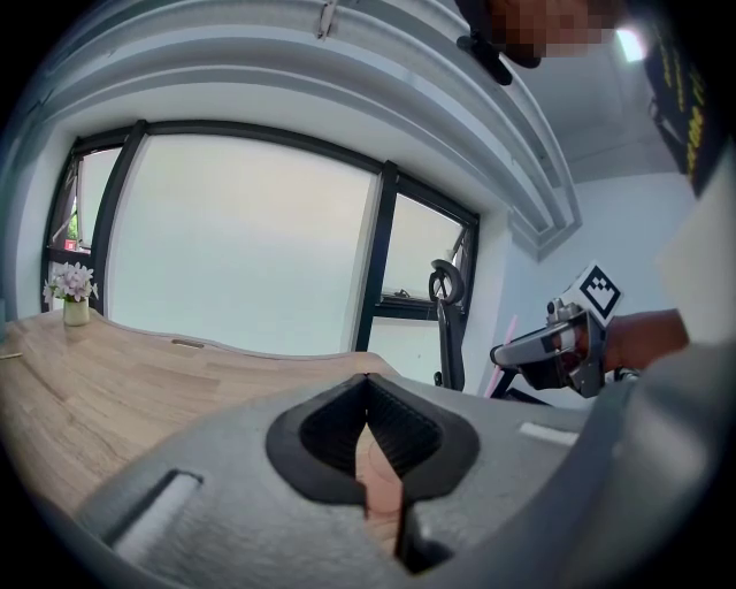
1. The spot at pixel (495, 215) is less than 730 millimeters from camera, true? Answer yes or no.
No.
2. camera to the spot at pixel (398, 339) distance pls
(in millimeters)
1138
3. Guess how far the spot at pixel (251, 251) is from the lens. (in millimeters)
777
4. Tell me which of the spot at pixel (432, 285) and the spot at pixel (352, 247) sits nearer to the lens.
spot at pixel (432, 285)
